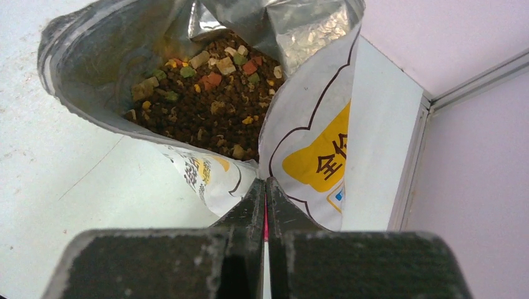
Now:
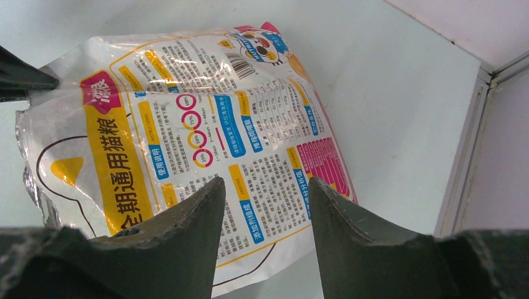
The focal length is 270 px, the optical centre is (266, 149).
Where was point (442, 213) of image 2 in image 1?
[390, 221]
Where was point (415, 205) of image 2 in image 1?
[369, 213]
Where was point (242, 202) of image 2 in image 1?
hidden
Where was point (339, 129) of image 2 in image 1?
hidden
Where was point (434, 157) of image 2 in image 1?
[385, 171]
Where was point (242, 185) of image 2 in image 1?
hidden
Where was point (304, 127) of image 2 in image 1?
hidden
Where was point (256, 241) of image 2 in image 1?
hidden
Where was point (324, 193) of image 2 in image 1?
on the gripper
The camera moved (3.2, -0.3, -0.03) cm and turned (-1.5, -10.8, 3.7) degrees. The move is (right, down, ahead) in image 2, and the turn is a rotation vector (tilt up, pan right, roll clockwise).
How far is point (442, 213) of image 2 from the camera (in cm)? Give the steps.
Same point in image 1: (390, 221)
Lens distortion: small
Without the rotation = (390, 221) rotated by (1.5, 10.8, -3.7) degrees = (462, 211)
Shift in x = 462 - 442 = 20 px
Pixels from centre = 462 - 266 = 196 px
Depth = (focal length * move right - pixels from centre * move ahead) / shift = (270 * 3.2 - 196 * (-0.03)) / 20 = (864 - (-5.88)) / 20 = 869.88 / 20 = 43.5 cm
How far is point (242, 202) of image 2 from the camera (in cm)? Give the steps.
Same point in image 1: hidden, so can't triangulate
Estimated depth ≈ 24.1 cm
